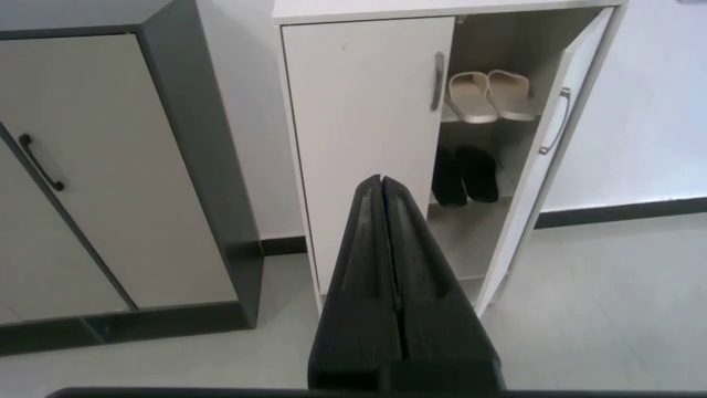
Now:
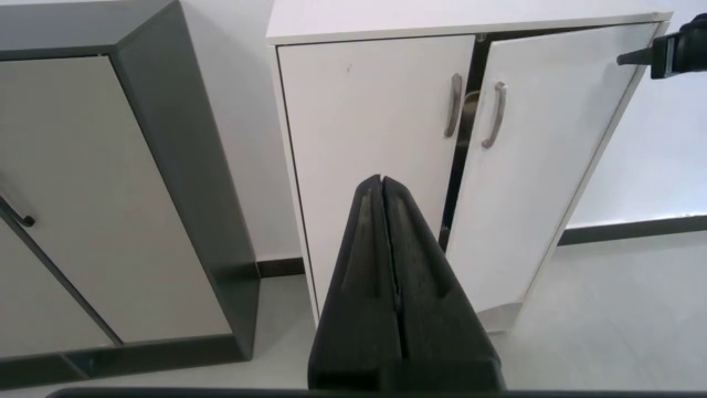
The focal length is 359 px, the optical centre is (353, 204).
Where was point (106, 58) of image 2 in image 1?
[133, 35]
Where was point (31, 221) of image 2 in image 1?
[61, 186]
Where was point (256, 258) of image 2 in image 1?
[260, 236]
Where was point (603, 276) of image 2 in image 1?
[589, 256]
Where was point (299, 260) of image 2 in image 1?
[302, 238]
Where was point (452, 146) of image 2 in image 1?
[437, 119]
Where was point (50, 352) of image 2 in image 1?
[71, 315]
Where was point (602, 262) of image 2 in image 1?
[588, 243]
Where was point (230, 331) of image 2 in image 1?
[236, 298]
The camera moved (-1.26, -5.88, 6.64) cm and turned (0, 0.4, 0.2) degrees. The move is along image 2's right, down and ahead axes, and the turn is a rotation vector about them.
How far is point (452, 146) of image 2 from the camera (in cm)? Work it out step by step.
In image 1: (437, 119)
Lens distortion: small
Corrected for the turn = (437, 119) rotated by (0, -0.4, -0.2) degrees = (434, 119)
Disparity in y = 119 - 146 = -27 px
Pixels from centre = 119 - 204 = -85 px
Depth = (focal length * move down - pixels from centre * move ahead) / disparity = (359 * (-5.88) - (-85) * 6.64) / (-27) = (-2110.92 - (-564.4)) / (-27) = -1546.52 / (-27) = 57.3 cm
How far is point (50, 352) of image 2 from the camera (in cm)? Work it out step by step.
In image 1: (71, 315)
Lens distortion: small
Corrected for the turn = (71, 315) rotated by (0, -0.4, -0.2) degrees = (67, 317)
Disparity in y = 317 - 352 = -35 px
Pixels from centre = 317 - 204 = 113 px
Depth = (focal length * move down - pixels from centre * move ahead) / disparity = (359 * (-5.88) - 113 * 6.64) / (-35) = (-2110.92 - 750.32) / (-35) = -2861.24 / (-35) = 81.7 cm
